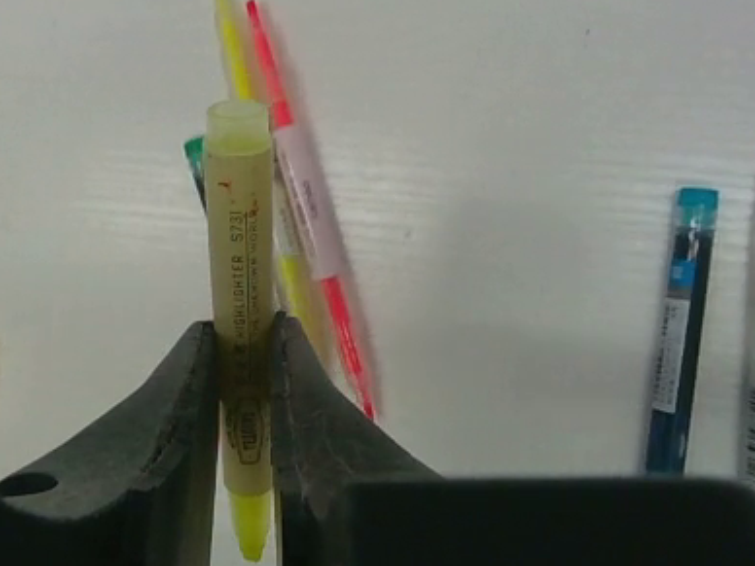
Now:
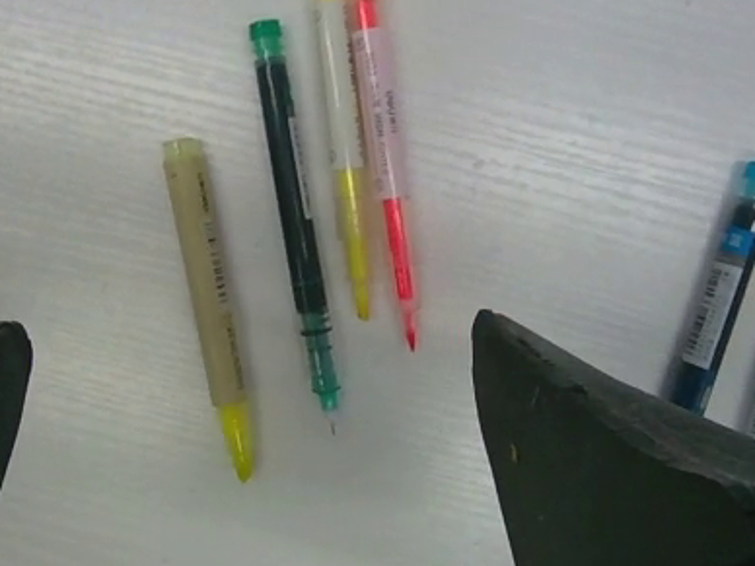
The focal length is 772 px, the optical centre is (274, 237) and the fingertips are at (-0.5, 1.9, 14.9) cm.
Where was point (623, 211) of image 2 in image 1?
[563, 259]
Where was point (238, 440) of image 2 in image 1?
[251, 525]
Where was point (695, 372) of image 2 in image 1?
[662, 418]
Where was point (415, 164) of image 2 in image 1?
[350, 242]
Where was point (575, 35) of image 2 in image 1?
[480, 98]
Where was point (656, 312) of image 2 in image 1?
[619, 359]
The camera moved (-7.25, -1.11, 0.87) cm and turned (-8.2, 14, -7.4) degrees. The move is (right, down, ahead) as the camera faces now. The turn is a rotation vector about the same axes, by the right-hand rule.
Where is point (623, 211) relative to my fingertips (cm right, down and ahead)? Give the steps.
In image 1: (563, 259)
Lens distortion: small
With the camera's turn undone = (563, 259) rotated by (8.2, -14, 7.4) degrees = (365, 173)
Parallax in x = 365 - 623 = -258 px
Pixels from centre = 365 - 274 = 91 px
Depth = (focal length * move right - pixels from centre * move ahead) / parallax = (772 * (-7.25) - 91 * 0.87) / (-258) = (-5597 - 79.17) / (-258) = -5676.17 / (-258) = 22.0 cm
Right of the camera = (x - centre x) * depth / focal length = (623 - 274) * 22.0 / 772 = 9.9 cm
Down from the camera = (y - centre y) * depth / focal length = (211 - 237) * 22.0 / 772 = -0.7 cm
Offset = (right, down, depth) - fingertips = (9.9, -0.7, 22.0) - (-0.5, 1.9, 14.9) = (10.4, -2.6, 7.1) cm
If I closed now, would that point be between the fingertips? no
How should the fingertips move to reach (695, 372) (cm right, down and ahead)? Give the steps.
In image 1: (662, 418)
Lens distortion: small
With the camera's turn undone = (662, 418) rotated by (8.2, -14, 7.4) degrees = (425, 326)
Parallax in x = 425 - 695 = -270 px
Pixels from centre = 425 - 274 = 151 px
Depth = (focal length * move right - pixels from centre * move ahead) / parallax = (772 * (-7.25) - 151 * 0.87) / (-270) = (-5597 - 131.37) / (-270) = -5728.37 / (-270) = 21.2 cm
Right of the camera ~ 11.7 cm
Down from the camera ~ 3.8 cm
Offset = (right, down, depth) - fingertips = (11.7, 3.8, 21.2) - (-0.5, 1.9, 14.9) = (12.2, 1.9, 6.3) cm
If I closed now, would that point be between the fingertips? no
